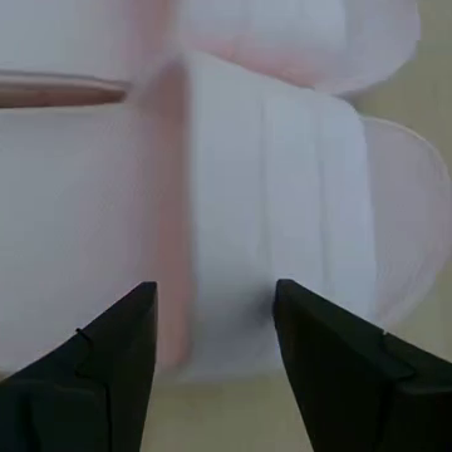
Prompt: Would the gripper still be short of the strap @ column 276, row 215 after advancing 36 millimetres in the direction it points? Return a boolean.
Response: False

Prompt: In the wrist camera image, does the gripper need to move up or down to point straight at the strap @ column 276, row 215?
Response: Up

Prompt: Identify whether the strap @ column 276, row 215 is left or right of the gripper in the image.
Response: Right

